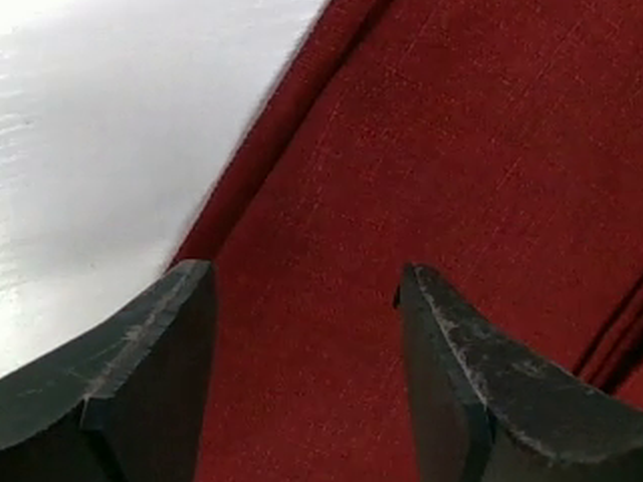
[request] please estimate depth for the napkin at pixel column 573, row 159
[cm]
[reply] Somewhere near 19.9 centimetres.
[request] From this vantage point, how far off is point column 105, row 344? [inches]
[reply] 4.0 inches.
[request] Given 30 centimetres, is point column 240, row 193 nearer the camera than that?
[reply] yes
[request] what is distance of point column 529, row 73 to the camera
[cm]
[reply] Point column 529, row 73 sits about 18.7 centimetres away.
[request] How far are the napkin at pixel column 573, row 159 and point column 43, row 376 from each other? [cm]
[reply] My estimate is 14.9 centimetres.
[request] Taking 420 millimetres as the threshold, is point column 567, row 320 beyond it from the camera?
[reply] no
